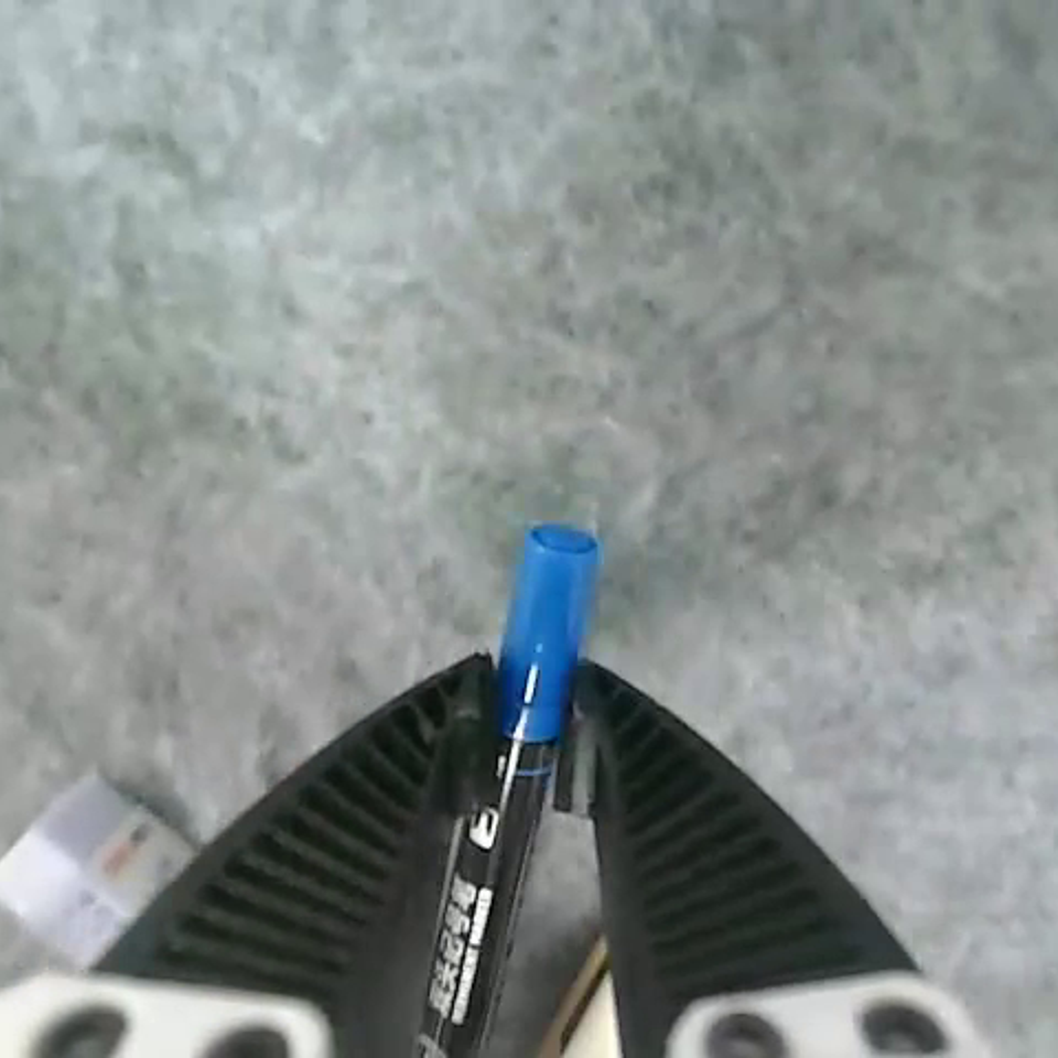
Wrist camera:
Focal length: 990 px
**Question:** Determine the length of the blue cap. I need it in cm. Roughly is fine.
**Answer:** 3

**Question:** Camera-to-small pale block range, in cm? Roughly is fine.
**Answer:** 14

